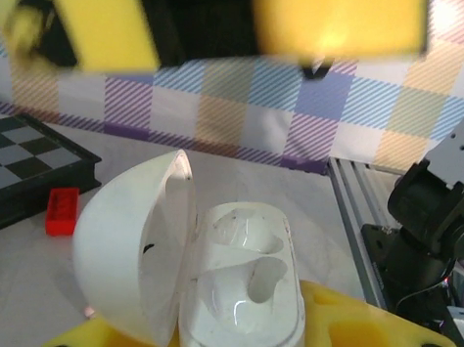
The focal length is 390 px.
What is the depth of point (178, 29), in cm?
15.9
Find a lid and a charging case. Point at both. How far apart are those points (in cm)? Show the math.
Lid: at (134, 230), depth ≈ 5.5 cm
Charging case: at (154, 271), depth ≈ 6.4 cm
Difference across the image ≈ 0.9 cm
Depth difference = 6.4 - 5.5 = 0.9 cm
Distance = √(difference across the image² + depth difference²) = √(0.9² + 0.9²) = 1.3 cm
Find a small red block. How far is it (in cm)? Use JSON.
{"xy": [63, 198], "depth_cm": 45.7}
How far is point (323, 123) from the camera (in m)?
0.72
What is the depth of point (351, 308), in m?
0.07
